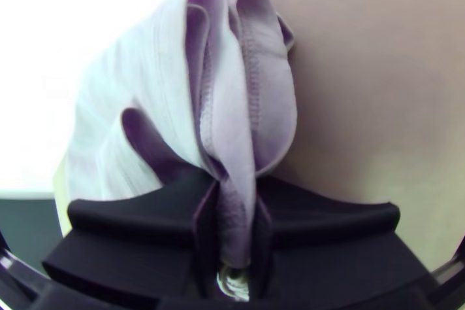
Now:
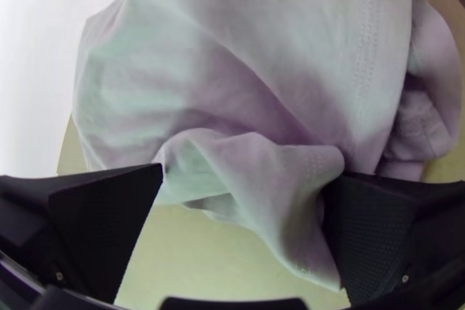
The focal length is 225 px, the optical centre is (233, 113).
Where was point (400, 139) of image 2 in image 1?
moved
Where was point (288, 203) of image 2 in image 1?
moved
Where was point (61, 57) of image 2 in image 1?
out of view
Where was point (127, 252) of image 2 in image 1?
on the gripper
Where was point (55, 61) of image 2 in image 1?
out of view
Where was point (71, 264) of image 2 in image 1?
on the gripper
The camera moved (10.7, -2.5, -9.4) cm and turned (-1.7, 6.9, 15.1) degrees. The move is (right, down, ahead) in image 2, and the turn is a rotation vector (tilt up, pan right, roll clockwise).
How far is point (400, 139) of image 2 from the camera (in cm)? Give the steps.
Match in image 1: it moved, so can't triangulate
Depth by eye ≈ 7.8 cm
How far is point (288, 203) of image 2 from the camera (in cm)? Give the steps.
Match in image 1: it moved, so can't triangulate
Depth by eye ≈ 7.4 cm
